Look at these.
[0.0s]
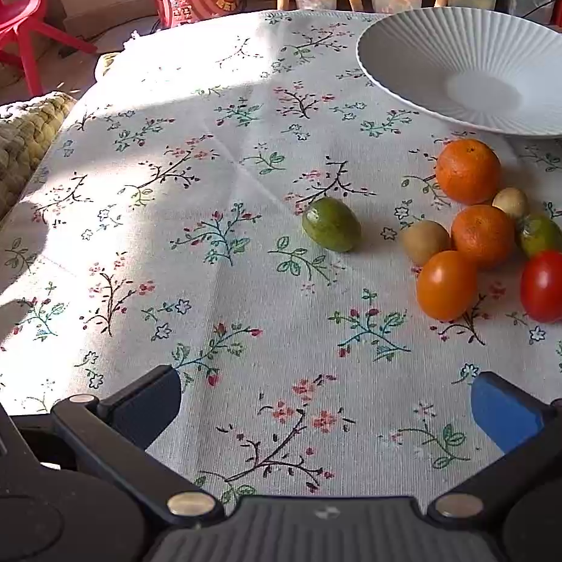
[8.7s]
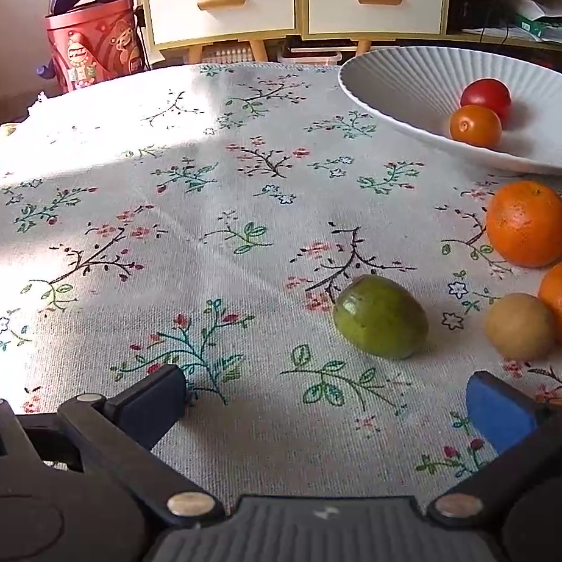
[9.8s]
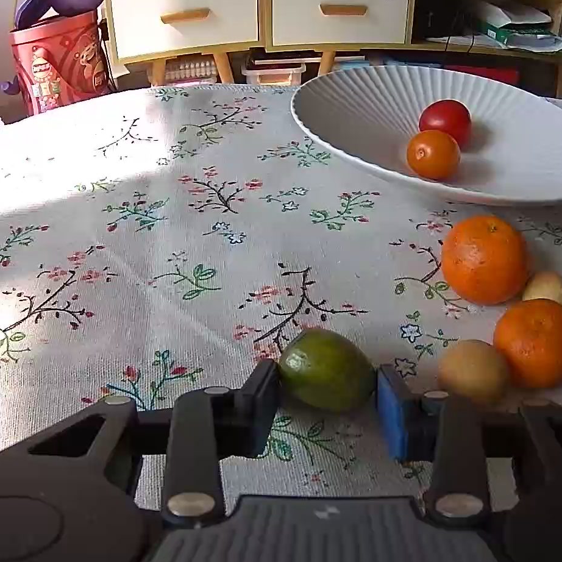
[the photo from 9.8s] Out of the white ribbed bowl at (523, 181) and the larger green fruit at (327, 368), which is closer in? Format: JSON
{"answer": "larger green fruit"}
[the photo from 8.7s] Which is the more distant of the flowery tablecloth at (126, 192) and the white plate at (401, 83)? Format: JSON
{"answer": "white plate"}
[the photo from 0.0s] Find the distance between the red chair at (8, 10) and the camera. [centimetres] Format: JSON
{"answer_cm": 100.1}
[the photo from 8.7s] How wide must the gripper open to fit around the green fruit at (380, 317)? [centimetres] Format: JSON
{"answer_cm": 3.4}
